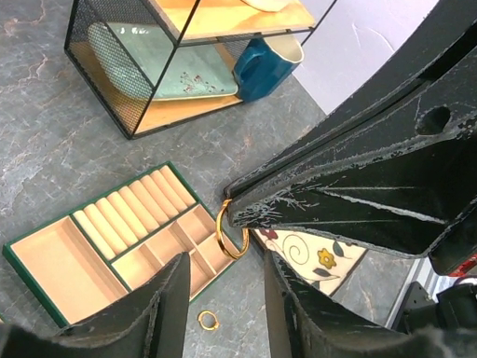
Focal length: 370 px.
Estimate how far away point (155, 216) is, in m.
0.426
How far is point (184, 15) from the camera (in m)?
0.378
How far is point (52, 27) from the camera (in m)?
0.496
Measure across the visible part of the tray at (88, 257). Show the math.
Physical span ≈ 21.7 cm
Opposite edges: (41, 301), (210, 214)
Span in pixels = sqrt((210 - 41)^2 + (301 - 214)^2) = 190 px
